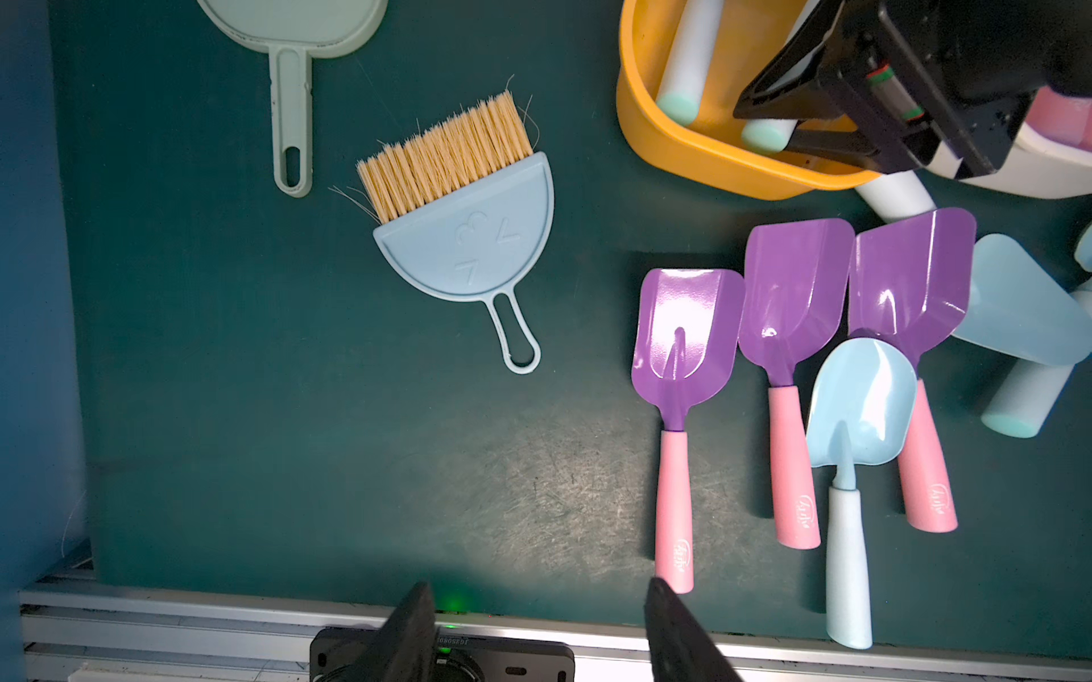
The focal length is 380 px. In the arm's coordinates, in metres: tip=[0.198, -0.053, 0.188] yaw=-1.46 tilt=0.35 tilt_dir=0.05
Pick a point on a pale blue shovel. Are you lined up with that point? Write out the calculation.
Pale blue shovel: at (857, 402)
Where the gripper would land: (535, 406)
Gap right in the picture ≈ 0.222 m
Gap up in the picture ≈ 0.004 m
Picture right, in the arm's axes = (cos(yaw), sin(yaw)) = (cos(-1.46), sin(-1.46)) = (0.111, -0.994)
Picture up, in the arm's axes = (-sin(yaw), cos(yaw)) = (0.994, 0.111)
Move = gap right × picture right + gap up × picture up = 0.222 × (0.111, -0.994) + 0.004 × (0.994, 0.111) = (0.029, -0.220) m
New position = tip + move = (0.198, -0.053) + (0.029, -0.220) = (0.227, -0.273) m
Length of the move = √(0.029² + (-0.220)²) = 0.222 m
Lined up (within 0.02 m)? 0.222 ≥ 0.02, so no
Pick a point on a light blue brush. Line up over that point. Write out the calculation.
Light blue brush: at (473, 241)
Where the gripper would land: (535, 406)
Gap right in the picture ≈ -0.041 m
Gap up in the picture ≈ 0.106 m
Picture right, in the arm's axes = (cos(yaw), sin(yaw)) = (cos(-1.46), sin(-1.46)) = (0.111, -0.994)
Picture up, in the arm's axes = (-sin(yaw), cos(yaw)) = (0.994, 0.111)
Move = gap right × picture right + gap up × picture up = -0.041 × (0.111, -0.994) + 0.106 × (0.994, 0.111) = (0.101, 0.053) m
New position = tip + move = (0.198, -0.053) + (0.101, 0.053) = (0.299, 0.000) m
Length of the move = √(0.101² + 0.053²) = 0.114 m
Already lined up (within 0.02 m)? 0.114 ≥ 0.02, so no
